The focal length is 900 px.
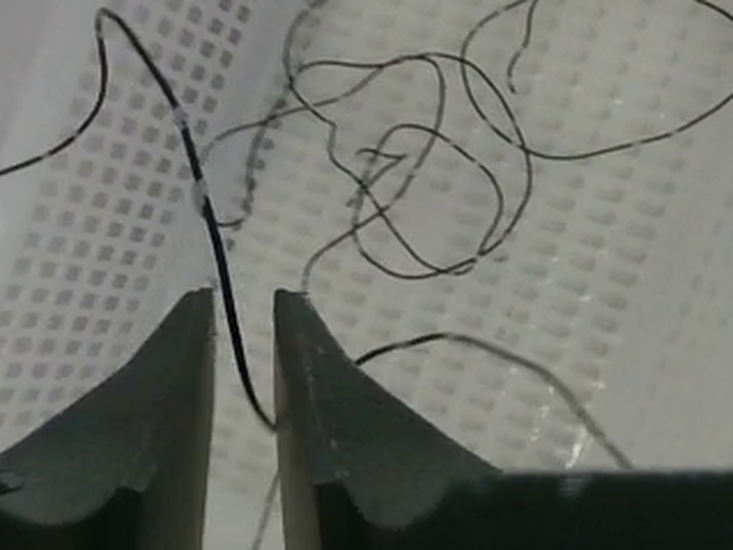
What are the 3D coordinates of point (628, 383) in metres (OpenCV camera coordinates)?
(0.100, 0.041, 0.368)

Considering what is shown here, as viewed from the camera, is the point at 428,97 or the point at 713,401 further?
the point at 428,97

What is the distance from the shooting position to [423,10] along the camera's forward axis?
0.389 meters

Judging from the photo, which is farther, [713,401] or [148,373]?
[713,401]

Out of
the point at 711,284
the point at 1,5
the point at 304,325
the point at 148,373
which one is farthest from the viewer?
the point at 711,284

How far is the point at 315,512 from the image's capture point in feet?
0.208

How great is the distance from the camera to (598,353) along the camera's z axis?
0.371m

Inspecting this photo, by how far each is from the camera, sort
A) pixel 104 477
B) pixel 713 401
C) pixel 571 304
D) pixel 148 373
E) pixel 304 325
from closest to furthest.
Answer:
pixel 104 477 < pixel 148 373 < pixel 304 325 < pixel 713 401 < pixel 571 304

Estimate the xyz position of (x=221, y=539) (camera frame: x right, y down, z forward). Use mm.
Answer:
(-65, 118, 407)

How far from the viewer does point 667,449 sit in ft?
1.107

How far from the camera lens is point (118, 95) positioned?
332 millimetres

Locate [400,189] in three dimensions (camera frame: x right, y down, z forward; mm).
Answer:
(14, -37, 390)

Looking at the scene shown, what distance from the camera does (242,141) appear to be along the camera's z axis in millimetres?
397

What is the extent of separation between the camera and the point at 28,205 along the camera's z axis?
314mm

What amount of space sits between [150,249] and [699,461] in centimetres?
22.1

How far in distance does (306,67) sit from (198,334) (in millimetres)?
296

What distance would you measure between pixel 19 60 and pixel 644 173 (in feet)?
0.792

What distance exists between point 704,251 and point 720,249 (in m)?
0.013

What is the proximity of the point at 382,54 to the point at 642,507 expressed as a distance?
0.373 meters

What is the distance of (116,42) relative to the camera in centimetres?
32.1

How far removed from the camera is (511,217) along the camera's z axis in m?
0.379

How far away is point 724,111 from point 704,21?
3.7cm

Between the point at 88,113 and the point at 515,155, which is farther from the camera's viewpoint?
the point at 515,155
